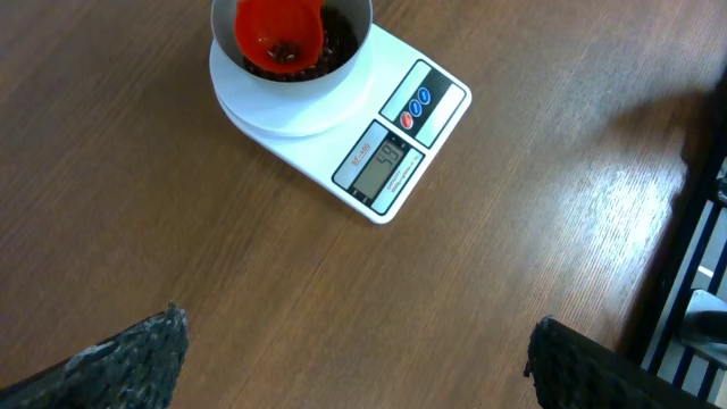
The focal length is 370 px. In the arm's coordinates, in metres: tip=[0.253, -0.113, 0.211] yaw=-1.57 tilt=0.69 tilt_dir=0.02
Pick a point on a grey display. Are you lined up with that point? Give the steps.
Grey display: pixel (381, 165)
Where the gripper would land if it went straight down: (366, 305)
Offset right in the image ≈ 0.012 m
Offset up in the image ≈ 0.117 m
Image right, in the arm's axes = (cos(yaw), sin(yaw)) = (cos(-1.57), sin(-1.57)) = (0.001, -1.000)
Image up, in the arm's axes = (-sin(yaw), cos(yaw)) = (1.000, 0.001)
Move = offset right · image right + offset up · image up = 0.012 · (0.001, -1.000) + 0.117 · (1.000, 0.001) = (0.117, -0.012) m
Goal = tip + move = (0.253, -0.113) + (0.117, -0.012) = (0.370, -0.125) m
Distance to move = √(0.117² + (-0.012)²) = 0.118 m
Lined up (within 0.02 m)? 0.118 ≥ 0.02, so no
